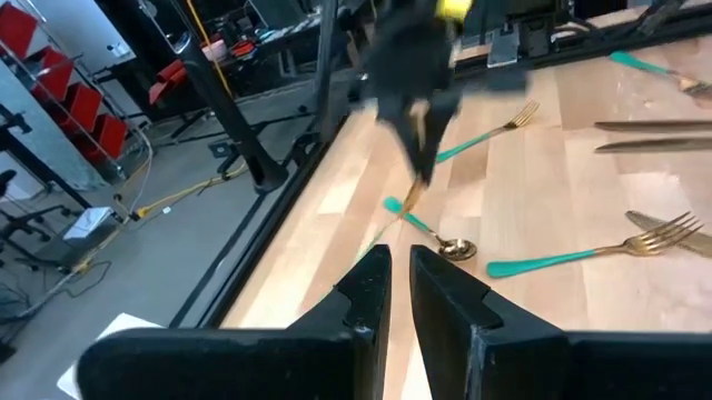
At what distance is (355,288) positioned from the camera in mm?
77

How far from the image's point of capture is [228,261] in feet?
6.547

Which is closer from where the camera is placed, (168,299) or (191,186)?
(168,299)

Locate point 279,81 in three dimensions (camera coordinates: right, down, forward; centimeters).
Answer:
(-87.4, -134.5, 395.7)

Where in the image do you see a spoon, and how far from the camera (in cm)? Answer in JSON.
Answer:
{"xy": [445, 246], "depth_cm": 39.4}

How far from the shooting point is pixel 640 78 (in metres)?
0.502

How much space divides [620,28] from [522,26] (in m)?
0.151

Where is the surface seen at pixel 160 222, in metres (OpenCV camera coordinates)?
(-1.490, 0.144, 2.687)

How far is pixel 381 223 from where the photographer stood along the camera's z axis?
18.34 inches

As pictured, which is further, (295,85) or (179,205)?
(295,85)

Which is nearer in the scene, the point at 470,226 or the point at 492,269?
the point at 492,269

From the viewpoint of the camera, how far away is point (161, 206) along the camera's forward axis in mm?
2911

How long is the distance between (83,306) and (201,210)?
89.7 cm

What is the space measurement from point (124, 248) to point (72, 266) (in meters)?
0.415

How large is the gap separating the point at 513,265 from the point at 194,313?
1782 mm

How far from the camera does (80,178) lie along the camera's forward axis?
136.32 inches

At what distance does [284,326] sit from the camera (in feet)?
1.292

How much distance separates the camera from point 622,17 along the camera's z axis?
63.6cm
